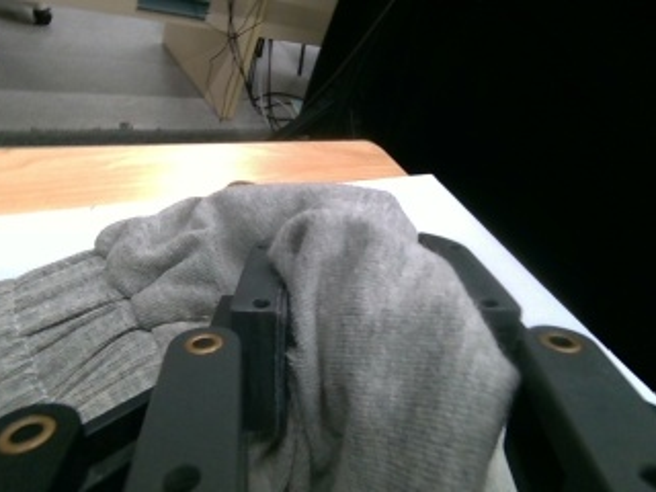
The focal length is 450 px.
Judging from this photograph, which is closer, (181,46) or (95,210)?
(95,210)

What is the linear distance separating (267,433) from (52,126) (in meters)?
1.458

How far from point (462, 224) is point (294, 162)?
199 millimetres

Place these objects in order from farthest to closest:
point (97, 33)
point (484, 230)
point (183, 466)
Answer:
point (97, 33) → point (484, 230) → point (183, 466)

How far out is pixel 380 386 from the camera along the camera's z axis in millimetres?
74

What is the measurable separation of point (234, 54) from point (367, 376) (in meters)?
1.565

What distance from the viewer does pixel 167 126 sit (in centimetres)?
147.2

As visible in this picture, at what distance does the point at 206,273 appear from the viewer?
10.7 cm

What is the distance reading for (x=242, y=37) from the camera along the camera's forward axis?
1431 millimetres

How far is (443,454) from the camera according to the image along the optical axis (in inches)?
2.60

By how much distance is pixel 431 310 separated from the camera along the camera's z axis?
76 millimetres

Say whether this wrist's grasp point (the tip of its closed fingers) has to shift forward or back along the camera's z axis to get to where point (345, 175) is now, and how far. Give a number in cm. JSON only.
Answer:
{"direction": "forward", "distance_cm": 40.3}

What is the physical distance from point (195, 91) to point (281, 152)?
1389 millimetres

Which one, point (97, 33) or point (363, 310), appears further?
point (97, 33)

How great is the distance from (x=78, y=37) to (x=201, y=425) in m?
2.012

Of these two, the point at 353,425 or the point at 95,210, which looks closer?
the point at 353,425

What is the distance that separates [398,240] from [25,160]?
1.171ft

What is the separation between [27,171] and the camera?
0.328 metres

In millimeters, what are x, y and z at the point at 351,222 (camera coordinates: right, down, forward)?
(5, -5, 93)

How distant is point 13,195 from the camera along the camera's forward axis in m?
0.307

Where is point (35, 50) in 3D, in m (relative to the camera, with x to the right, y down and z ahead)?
(-1.001, -0.672, 1.474)

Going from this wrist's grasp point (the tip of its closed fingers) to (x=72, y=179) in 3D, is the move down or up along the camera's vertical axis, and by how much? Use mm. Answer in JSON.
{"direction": "up", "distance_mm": 60}

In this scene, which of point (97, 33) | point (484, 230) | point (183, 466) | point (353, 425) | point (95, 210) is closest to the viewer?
point (183, 466)

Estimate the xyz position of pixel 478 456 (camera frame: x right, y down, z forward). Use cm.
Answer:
(2.2, 3.1, 6.6)

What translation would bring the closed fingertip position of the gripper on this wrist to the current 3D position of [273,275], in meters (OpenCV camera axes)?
(-0.016, -0.001, -0.021)

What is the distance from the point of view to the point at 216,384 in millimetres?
63

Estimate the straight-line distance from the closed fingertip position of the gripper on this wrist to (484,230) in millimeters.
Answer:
439
